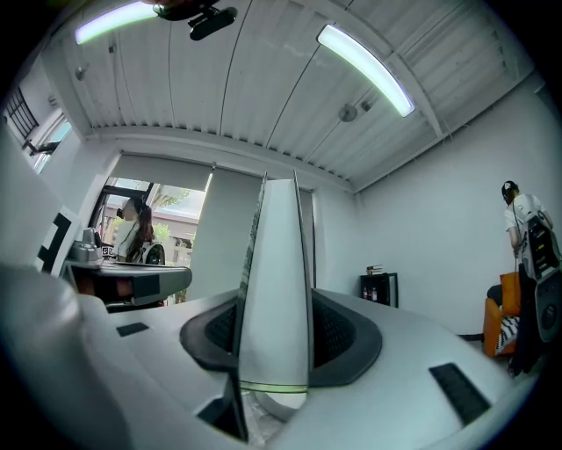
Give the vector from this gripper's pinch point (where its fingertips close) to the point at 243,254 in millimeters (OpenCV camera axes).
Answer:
(-470, 356, 1545)

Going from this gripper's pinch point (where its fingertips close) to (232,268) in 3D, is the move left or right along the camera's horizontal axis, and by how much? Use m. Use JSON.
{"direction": "left", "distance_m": 0.590}

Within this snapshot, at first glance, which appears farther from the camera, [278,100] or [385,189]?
[385,189]

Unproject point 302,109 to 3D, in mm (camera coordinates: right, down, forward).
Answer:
(283, -1461, 1380)

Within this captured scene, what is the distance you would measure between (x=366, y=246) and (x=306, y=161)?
80.03 inches

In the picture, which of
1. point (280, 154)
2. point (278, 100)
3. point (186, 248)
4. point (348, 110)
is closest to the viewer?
point (348, 110)

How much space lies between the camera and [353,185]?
106.99 inches

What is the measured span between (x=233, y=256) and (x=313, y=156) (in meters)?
2.07

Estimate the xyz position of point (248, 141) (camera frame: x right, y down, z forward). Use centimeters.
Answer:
(-52.1, -130.1, 189.7)

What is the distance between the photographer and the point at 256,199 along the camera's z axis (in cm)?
200.3

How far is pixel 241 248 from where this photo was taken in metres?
1.66

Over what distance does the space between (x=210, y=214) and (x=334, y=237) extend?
6.270 feet

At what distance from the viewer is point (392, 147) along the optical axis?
1.67m

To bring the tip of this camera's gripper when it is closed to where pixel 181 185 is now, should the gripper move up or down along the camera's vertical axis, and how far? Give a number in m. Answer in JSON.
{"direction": "up", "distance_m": 0.602}

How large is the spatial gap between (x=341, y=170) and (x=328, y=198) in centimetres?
67.5

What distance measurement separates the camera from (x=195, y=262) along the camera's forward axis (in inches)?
54.10

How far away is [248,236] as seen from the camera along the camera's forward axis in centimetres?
175.3

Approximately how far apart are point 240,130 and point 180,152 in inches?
38.63

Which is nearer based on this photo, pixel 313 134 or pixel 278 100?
pixel 278 100

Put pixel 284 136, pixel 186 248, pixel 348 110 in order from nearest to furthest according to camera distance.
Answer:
pixel 348 110 → pixel 186 248 → pixel 284 136

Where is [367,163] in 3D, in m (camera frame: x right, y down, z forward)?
(1.676, -1.137, 2.152)

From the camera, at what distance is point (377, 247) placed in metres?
2.13

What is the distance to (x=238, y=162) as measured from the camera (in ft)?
6.25

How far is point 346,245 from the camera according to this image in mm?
2156

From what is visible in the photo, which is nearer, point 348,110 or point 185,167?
point 348,110

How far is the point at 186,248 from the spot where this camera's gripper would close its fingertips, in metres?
2.03

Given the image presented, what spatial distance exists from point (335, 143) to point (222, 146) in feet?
5.77
